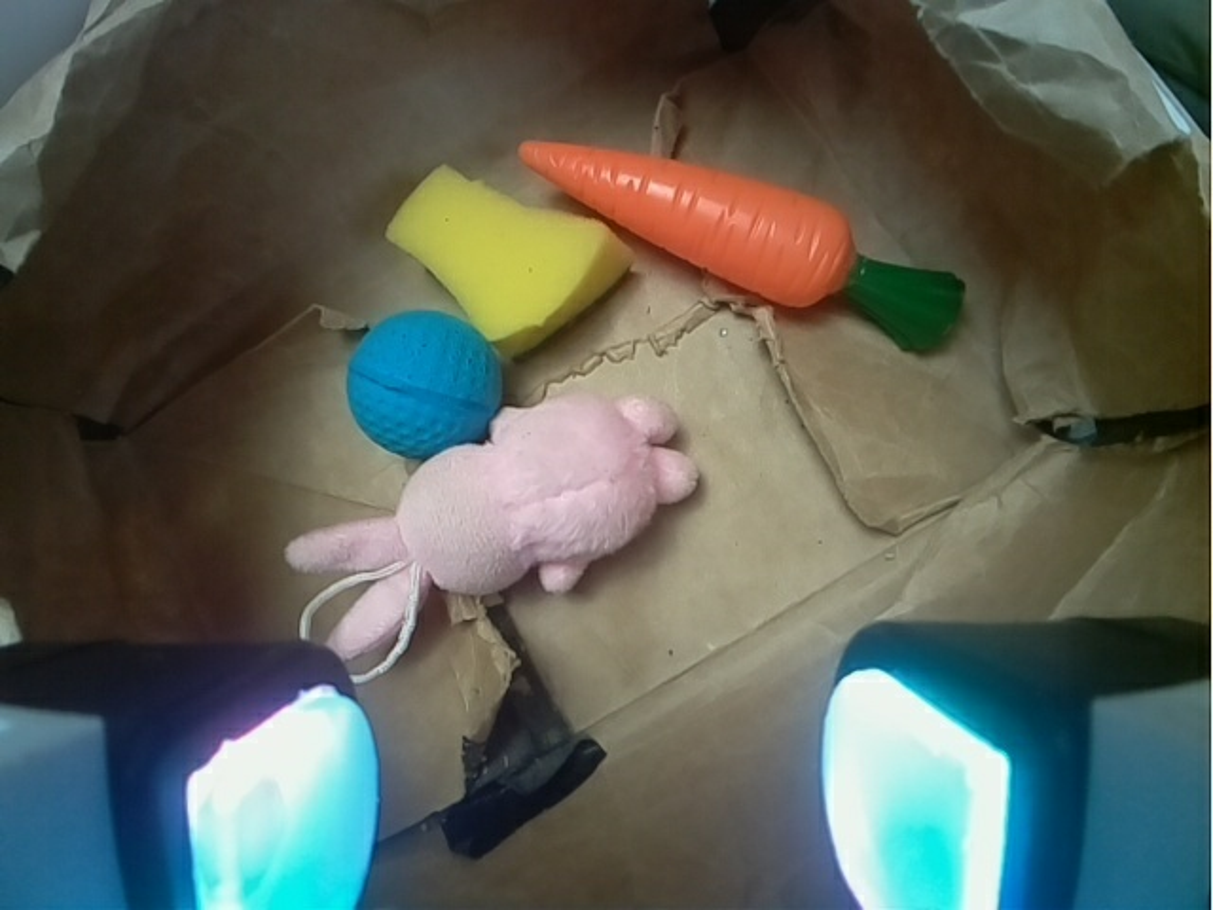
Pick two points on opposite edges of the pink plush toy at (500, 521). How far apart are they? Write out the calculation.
Actual size ~ 10.4 cm
Edge pixels: (340, 621), (672, 415)
Size in pixels = sqrt((672 - 340)**2 + (621 - 415)**2) = 391 px
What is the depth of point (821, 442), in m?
0.18
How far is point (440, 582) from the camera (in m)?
0.16
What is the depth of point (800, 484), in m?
0.18
